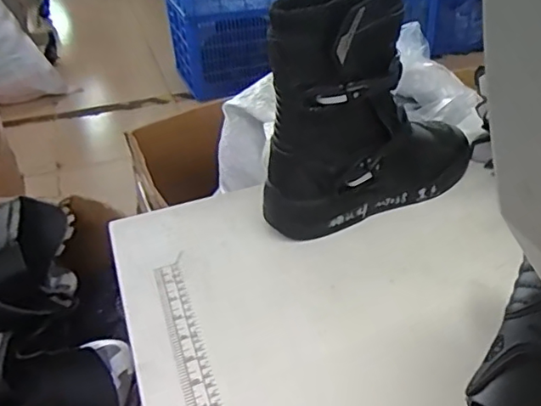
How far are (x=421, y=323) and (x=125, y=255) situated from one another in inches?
13.01

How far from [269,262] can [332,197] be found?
3.91 inches

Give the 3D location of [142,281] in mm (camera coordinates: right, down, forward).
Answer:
(-126, 79, 617)

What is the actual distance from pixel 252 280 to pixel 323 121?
0.604 ft

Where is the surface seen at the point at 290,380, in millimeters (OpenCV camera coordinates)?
(20, 153, 500)

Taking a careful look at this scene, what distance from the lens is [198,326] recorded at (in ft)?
1.84

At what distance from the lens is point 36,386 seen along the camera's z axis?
2.671ft

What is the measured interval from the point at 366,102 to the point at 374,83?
30mm

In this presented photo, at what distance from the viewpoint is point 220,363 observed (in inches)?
20.55

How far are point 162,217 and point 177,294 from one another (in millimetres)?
137

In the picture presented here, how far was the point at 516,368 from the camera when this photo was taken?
23.0 cm

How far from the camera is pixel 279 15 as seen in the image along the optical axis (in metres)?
0.52

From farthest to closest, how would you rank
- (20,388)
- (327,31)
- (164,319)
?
(20,388), (164,319), (327,31)

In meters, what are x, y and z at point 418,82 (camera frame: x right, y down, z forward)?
(0.299, -0.243, 1.075)

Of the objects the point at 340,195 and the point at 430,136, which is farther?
the point at 430,136

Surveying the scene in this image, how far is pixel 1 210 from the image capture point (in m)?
1.06

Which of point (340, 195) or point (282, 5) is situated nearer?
point (282, 5)

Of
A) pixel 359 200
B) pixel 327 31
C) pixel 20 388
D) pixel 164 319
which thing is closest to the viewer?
pixel 327 31

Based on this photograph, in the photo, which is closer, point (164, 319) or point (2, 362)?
point (164, 319)

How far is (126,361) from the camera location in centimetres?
81.2

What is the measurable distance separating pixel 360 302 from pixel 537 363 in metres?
0.34

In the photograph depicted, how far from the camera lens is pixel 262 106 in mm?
1047

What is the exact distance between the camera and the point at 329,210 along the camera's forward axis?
63.2 centimetres
